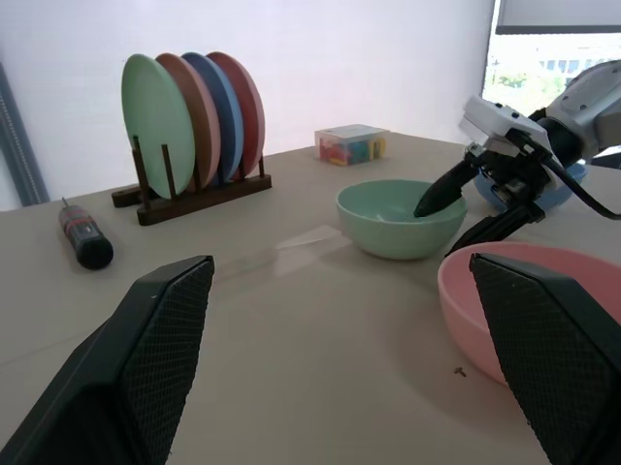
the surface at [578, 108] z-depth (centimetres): 32.2
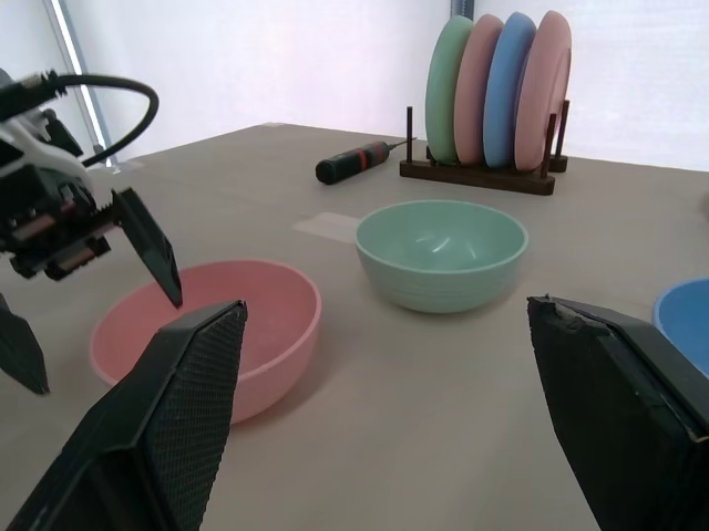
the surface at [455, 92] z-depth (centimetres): 53.0
